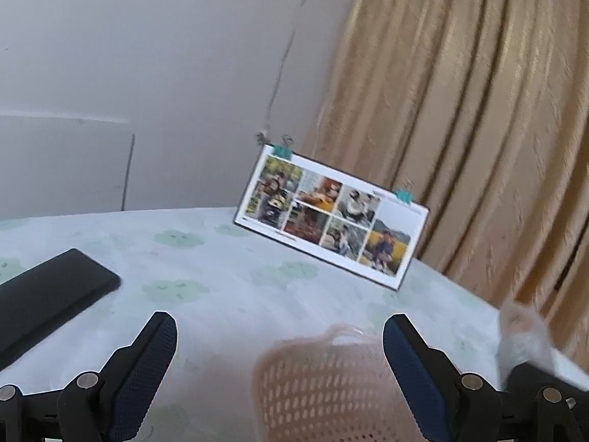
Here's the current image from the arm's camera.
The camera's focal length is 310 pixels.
1. Does `assert z(the black phone) >= z(the photo collage card at column 321, row 211)` pass, with z the distance along the camera's optical axis?
no
2. If pixels are streamed from the bottom row upward, does the photo collage card at column 321, row 211 arrive after the black phone?
yes
3. Pulling the black phone toward the side edge of the photo it's closest to: right or left?
left
4. If the image were flipped top-to-bottom, would the black phone lie to the left or right of the photo collage card at column 321, row 211?
left
5. If a function returns true when its first argument is nearer the camera, does `check(the photo collage card at column 321, row 211, the black phone)` return true?
no
